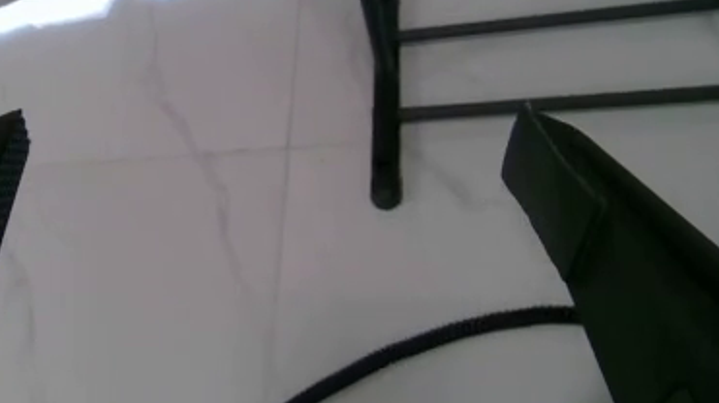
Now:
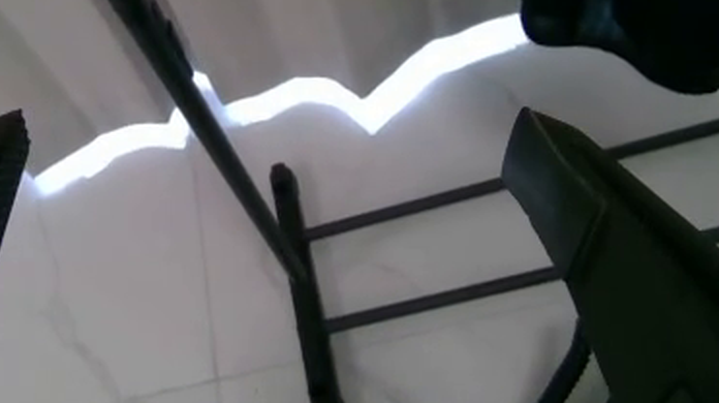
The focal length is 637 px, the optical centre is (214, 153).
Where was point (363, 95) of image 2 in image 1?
out of view
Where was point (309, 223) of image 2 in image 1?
[403, 27]
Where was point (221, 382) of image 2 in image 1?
[292, 151]
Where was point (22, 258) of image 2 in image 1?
[126, 30]
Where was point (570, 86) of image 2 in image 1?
out of view
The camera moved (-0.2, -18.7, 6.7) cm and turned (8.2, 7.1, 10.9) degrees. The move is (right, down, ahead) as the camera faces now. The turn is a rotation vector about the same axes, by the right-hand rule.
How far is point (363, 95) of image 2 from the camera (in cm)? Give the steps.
Match in image 1: out of view, so can't triangulate
Estimated depth ≈ 101.2 cm
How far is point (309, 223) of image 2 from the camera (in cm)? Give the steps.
Match in image 1: (403, 27)
Lens distortion: small
With the camera's turn undone = (403, 27) rotated by (-8.2, -7.1, -10.9) degrees = (300, 97)
Disparity in y = 97 - 223 = -126 px
Pixels from centre = 97 - 153 = -56 px
Depth = (focal length * move down - pixels from centre * move ahead) / disparity = (637 * (-18.7) - (-56) * 6.7) / (-126) = (-11911.9 - (-375.2)) / (-126) = -11536.7 / (-126) = 91.6 cm
